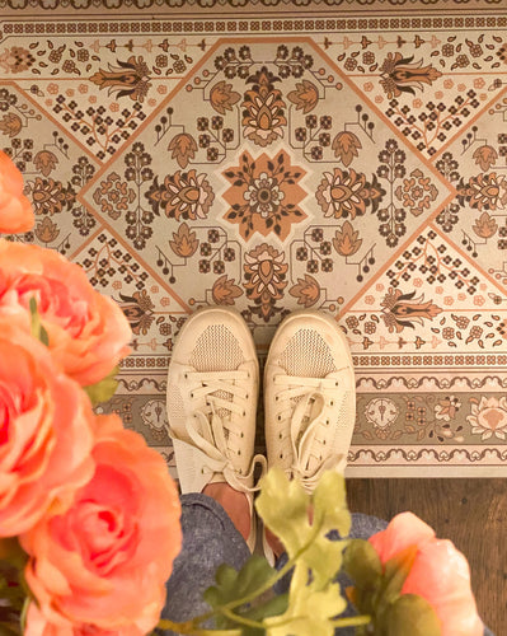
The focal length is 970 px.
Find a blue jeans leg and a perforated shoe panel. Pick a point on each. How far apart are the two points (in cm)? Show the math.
Blue jeans leg: pixel (201, 556), depth: about 80.4 cm
Perforated shoe panel: pixel (308, 355), depth: about 106.9 cm
Difference across the image: about 18.8 cm
Depth difference = 106.9 - 80.4 = 26.5 cm
Straight-line distance = sqrt(difference across the image^2 + depth difference^2) = sqrt(18.8^2 + 26.5^2) = 32.5 cm
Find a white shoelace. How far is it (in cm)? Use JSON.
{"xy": [220, 424], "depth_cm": 106.6}
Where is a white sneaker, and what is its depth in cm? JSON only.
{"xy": [215, 403], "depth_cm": 107.0}
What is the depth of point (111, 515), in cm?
52.0
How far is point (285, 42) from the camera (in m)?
1.052
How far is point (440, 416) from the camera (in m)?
1.092
